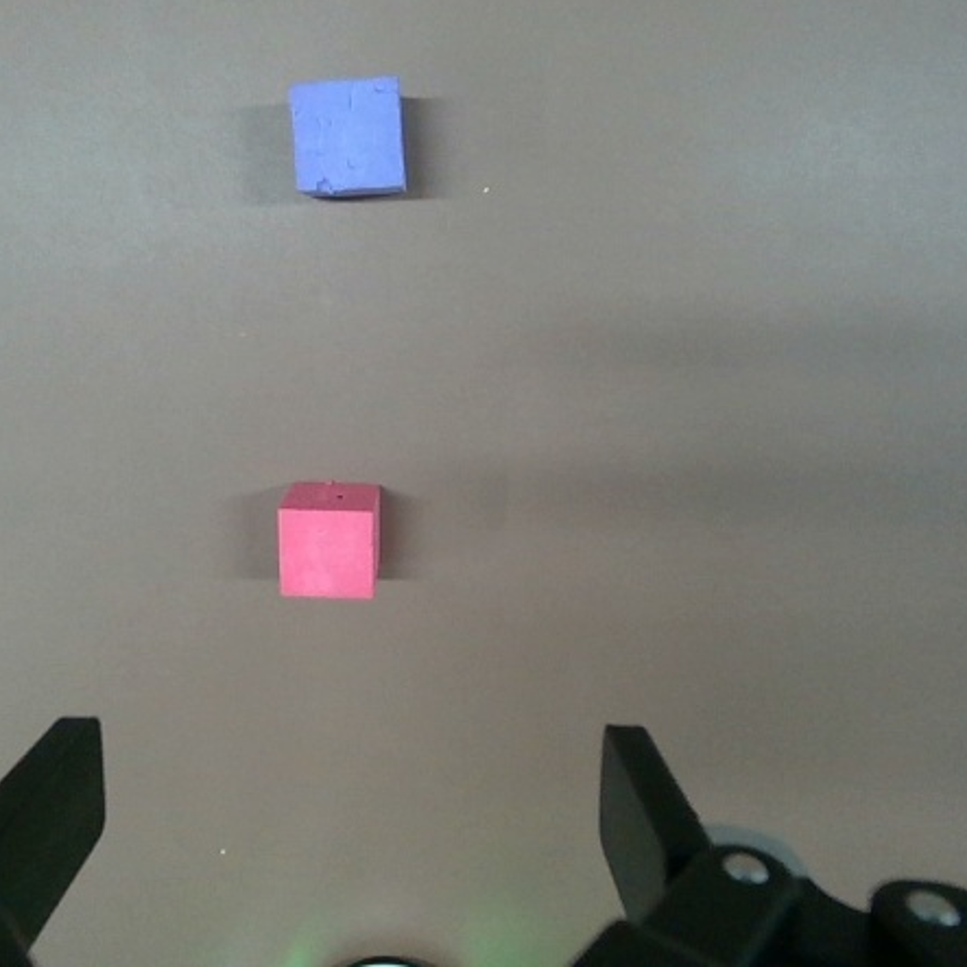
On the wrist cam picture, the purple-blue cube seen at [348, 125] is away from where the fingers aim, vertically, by 22 centimeters up.
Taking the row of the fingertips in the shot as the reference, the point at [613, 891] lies below it.
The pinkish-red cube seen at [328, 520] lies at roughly 53 centimeters from the camera.
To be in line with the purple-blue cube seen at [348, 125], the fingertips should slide 2 centimeters left.
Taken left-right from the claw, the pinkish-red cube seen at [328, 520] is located 4 centimeters left.
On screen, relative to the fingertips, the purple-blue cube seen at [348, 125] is higher.
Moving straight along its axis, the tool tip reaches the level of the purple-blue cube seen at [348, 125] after 33 centimeters.
